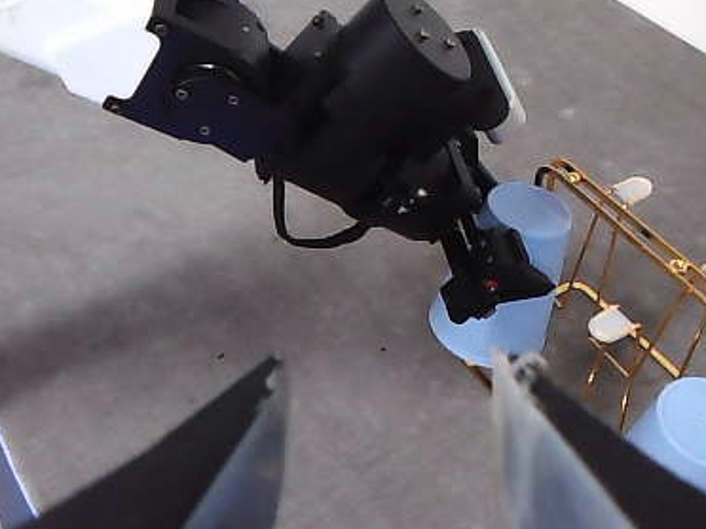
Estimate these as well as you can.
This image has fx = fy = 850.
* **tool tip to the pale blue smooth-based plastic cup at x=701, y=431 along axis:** 10.8 in.
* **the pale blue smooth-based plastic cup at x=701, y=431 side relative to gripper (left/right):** Right.
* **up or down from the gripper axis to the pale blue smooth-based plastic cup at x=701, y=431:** Down.
